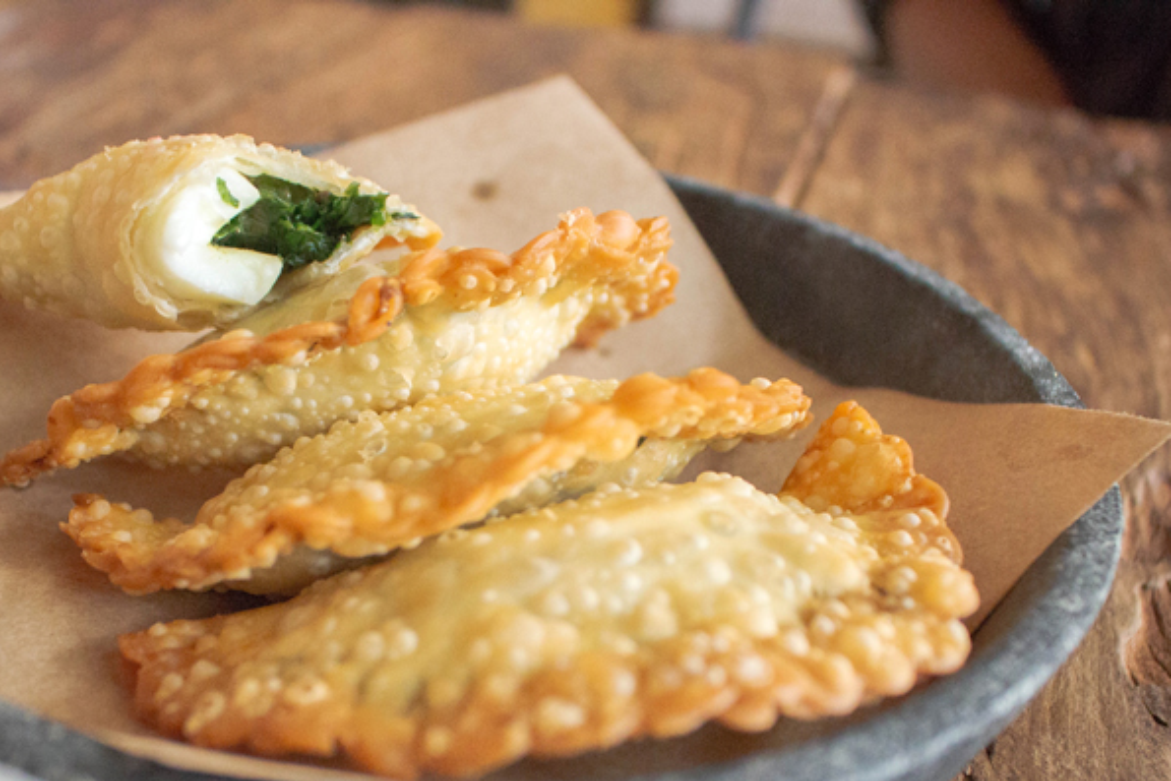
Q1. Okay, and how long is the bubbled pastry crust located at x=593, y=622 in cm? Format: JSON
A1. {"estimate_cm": 11.1}

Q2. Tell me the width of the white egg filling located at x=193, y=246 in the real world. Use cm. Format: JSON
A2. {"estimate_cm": 2.0}

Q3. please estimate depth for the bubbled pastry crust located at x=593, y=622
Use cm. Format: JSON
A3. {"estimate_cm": 20.1}

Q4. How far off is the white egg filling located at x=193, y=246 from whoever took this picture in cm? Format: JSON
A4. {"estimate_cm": 24.1}

